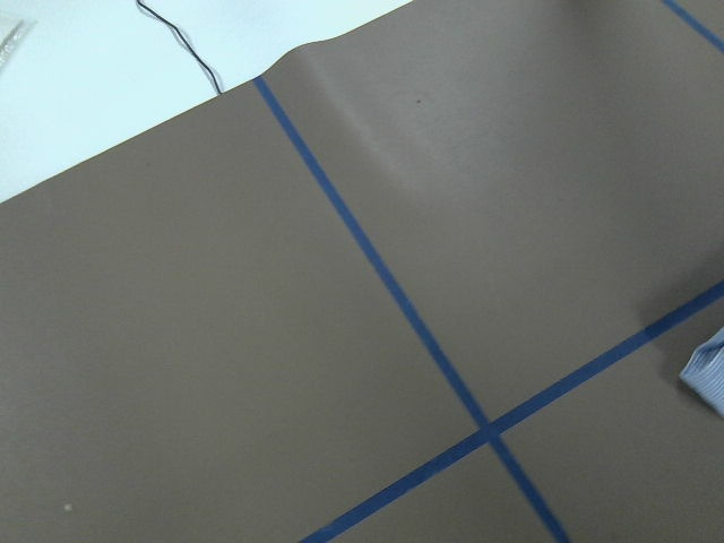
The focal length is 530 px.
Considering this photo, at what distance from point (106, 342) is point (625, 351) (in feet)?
1.443

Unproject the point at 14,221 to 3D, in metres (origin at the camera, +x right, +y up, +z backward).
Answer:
(-0.363, 0.056, -0.546)

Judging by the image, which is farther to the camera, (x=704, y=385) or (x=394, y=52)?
(x=394, y=52)

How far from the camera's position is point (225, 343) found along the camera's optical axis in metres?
0.460

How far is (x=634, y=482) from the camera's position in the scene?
0.373m

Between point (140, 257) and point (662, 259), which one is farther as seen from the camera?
point (140, 257)

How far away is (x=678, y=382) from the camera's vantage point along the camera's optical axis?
39.0cm

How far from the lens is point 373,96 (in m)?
0.525

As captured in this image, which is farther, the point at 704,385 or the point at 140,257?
the point at 140,257

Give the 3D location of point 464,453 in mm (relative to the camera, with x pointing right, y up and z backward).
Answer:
(77, -135, -397)

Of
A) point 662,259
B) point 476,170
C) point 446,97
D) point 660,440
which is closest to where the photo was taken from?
point 660,440

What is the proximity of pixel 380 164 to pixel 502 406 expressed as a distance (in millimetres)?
243

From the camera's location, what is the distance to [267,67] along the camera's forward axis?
56.3 centimetres

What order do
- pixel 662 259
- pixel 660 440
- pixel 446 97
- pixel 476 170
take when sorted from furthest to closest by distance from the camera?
pixel 446 97 → pixel 476 170 → pixel 662 259 → pixel 660 440

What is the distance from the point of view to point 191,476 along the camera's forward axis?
1.393 feet

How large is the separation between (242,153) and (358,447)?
12.04 inches

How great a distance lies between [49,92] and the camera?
0.612 meters

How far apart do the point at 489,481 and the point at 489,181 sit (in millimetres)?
250

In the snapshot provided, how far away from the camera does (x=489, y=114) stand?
0.495 metres

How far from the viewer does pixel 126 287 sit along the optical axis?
0.495 meters

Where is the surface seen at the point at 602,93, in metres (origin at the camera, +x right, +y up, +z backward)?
(0.220, 0.167, -0.483)

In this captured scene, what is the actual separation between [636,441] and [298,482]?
9.98 inches

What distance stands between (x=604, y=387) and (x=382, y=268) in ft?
0.650
